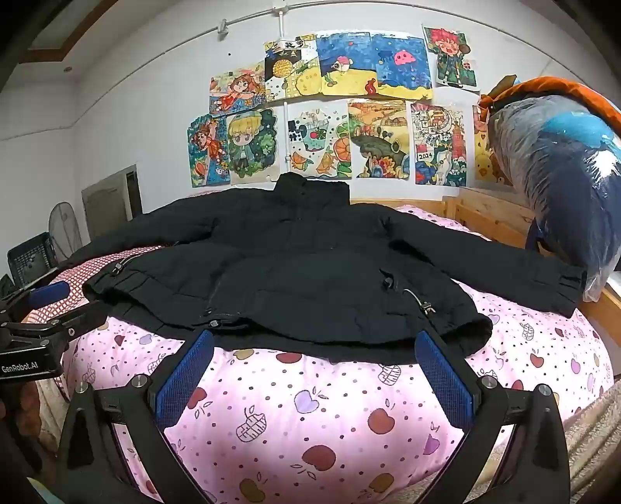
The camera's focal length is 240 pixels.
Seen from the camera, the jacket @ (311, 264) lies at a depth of 243mm.
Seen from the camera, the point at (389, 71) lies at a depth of 743mm.
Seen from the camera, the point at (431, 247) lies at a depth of 354mm.
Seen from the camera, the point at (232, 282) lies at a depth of 229mm.
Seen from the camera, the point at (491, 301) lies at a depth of 244mm.
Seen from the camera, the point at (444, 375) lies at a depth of 73mm.
